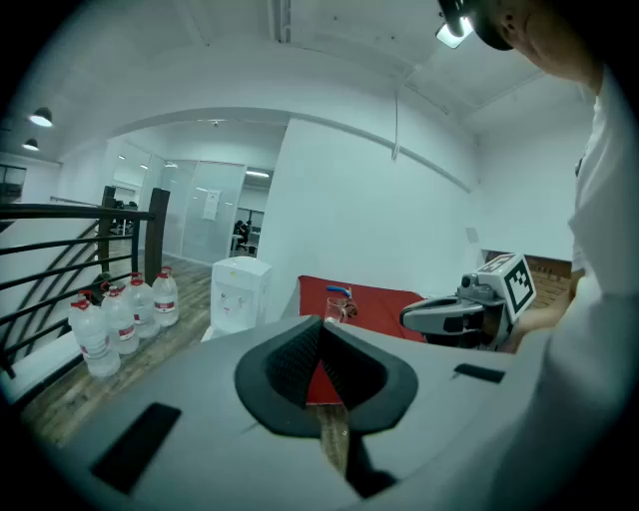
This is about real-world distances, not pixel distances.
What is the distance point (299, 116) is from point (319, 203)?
0.861 m

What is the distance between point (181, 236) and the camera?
283.4 cm

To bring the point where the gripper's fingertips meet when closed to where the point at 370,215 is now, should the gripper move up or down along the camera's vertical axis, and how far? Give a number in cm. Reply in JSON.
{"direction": "up", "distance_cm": 38.3}

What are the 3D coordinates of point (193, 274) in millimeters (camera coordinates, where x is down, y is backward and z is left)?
(422, -2302, 2369)

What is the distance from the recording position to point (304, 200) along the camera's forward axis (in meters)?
1.200

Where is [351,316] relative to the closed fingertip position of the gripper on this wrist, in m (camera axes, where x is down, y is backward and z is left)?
(0.272, -0.606, -0.148)

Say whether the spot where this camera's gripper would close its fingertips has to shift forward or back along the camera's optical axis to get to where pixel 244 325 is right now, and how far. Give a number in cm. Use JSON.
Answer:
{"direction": "forward", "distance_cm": 71.4}

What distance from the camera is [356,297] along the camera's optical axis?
39.21 inches

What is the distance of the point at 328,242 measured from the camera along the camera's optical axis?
1258mm

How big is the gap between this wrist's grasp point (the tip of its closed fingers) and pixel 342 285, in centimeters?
112.9

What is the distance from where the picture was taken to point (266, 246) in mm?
1210

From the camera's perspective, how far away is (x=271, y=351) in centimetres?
5.8

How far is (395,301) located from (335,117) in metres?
1.658

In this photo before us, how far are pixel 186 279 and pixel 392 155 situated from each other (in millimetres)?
3379

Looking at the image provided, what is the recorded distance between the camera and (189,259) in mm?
2920

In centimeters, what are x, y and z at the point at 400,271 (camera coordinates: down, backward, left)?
(19.3, -137.4, -78.4)

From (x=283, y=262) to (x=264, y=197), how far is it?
15.790ft

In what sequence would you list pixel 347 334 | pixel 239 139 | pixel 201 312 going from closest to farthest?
1. pixel 347 334
2. pixel 201 312
3. pixel 239 139

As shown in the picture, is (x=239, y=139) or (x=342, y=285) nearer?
(x=342, y=285)

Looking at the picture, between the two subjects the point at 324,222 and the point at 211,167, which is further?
the point at 211,167

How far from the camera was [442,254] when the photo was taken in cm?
143.0

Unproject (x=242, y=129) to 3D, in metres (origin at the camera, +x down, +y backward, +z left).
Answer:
(-2.802, -2.632, 1.785)

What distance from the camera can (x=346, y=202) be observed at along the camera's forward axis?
4.066ft

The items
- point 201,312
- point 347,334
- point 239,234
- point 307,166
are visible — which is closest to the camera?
point 347,334

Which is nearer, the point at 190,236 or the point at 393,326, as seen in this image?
the point at 393,326

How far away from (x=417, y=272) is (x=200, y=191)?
4349 millimetres

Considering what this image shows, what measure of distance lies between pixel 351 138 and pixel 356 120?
19.8 cm
